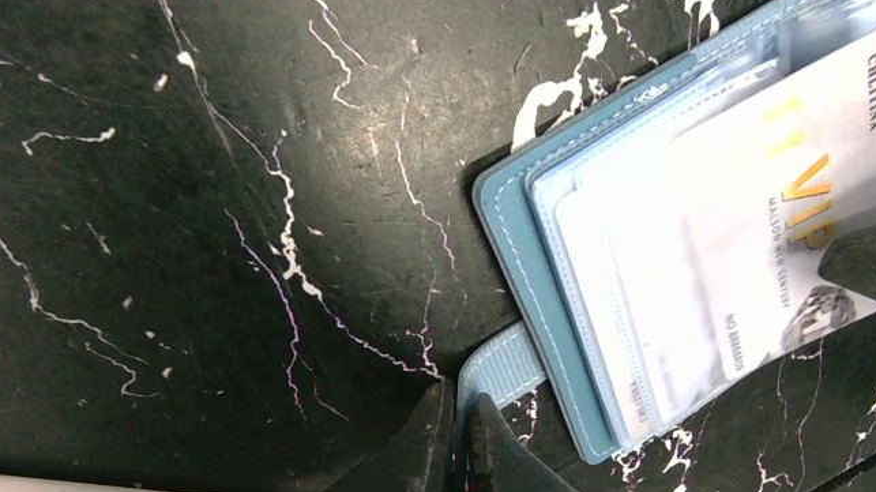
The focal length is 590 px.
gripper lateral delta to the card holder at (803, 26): Right by 7.7 cm
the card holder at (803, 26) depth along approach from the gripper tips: 5.4 cm
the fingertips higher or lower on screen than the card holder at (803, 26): Lower
